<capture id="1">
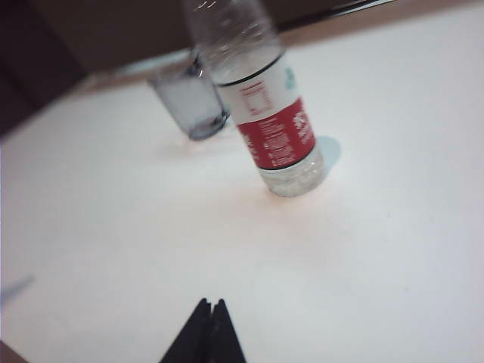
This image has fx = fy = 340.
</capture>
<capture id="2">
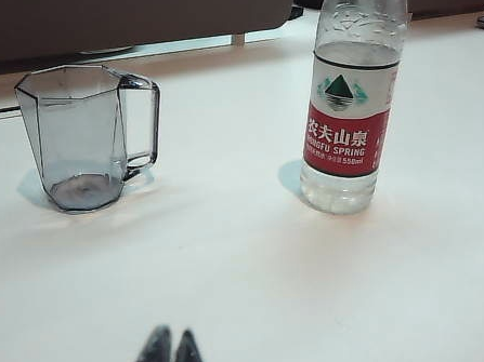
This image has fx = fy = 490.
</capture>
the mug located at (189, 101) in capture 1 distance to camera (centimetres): 46.9
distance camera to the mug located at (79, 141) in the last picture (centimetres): 36.9
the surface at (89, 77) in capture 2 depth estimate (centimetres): 40.9
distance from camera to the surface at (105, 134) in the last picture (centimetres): 37.6
